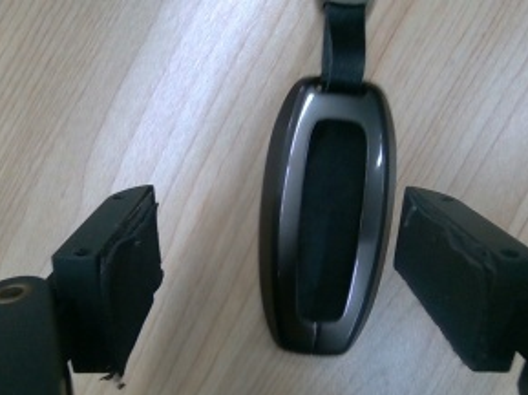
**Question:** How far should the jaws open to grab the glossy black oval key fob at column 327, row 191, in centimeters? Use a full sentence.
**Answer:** The real width of the glossy black oval key fob at column 327, row 191 is roughly 4.1 cm.

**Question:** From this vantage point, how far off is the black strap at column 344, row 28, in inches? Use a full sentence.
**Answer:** Along the camera's viewing axis, the black strap at column 344, row 28 is 5.2 in out.

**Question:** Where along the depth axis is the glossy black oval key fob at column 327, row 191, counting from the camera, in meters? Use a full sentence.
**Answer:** From where the picture was taken, the glossy black oval key fob at column 327, row 191 is about 0.128 m away.

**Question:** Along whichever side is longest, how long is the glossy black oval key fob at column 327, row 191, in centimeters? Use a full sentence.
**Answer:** The physical length of the glossy black oval key fob at column 327, row 191 comes to roughly 8.4 cm.

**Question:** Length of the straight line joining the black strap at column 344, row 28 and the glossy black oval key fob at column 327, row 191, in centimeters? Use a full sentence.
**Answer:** Going straight from the black strap at column 344, row 28 to the glossy black oval key fob at column 327, row 191 covers 5.6 cm.

